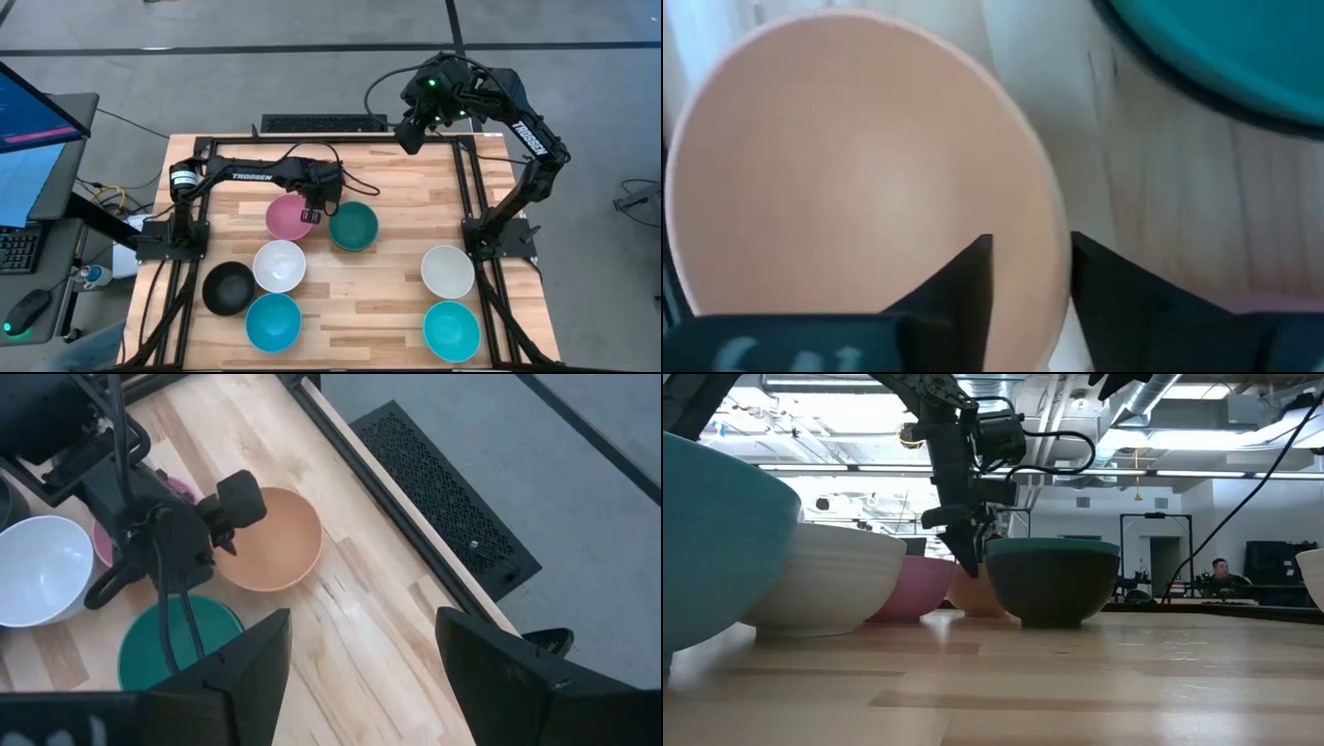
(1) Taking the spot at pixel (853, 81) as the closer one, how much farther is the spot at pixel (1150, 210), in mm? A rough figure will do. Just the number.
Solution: 33
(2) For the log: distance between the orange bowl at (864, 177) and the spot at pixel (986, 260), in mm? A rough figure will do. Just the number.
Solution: 93
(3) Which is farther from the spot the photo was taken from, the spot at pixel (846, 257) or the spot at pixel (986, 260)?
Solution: spot at pixel (846, 257)
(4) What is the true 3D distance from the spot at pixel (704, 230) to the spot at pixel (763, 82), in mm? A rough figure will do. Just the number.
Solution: 62
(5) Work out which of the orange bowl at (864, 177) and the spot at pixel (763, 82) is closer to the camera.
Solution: spot at pixel (763, 82)
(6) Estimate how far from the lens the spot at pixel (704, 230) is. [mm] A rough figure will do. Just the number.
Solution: 125
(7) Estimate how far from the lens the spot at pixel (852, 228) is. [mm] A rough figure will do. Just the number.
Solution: 156
